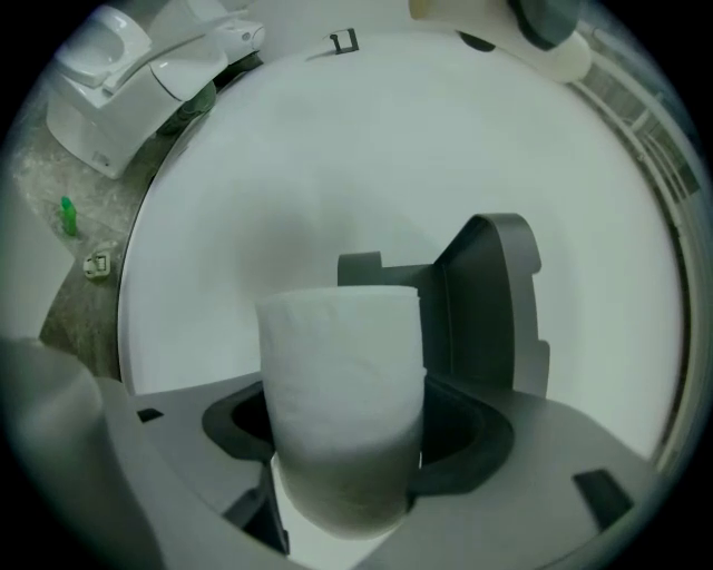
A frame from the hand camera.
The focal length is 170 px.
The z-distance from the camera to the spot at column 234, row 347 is 18.3 centimeters.
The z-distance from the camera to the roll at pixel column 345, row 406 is 6.0 centimeters.
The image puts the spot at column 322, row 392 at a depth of 6.0 centimeters.
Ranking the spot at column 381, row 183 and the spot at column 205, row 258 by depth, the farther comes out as the spot at column 205, row 258.
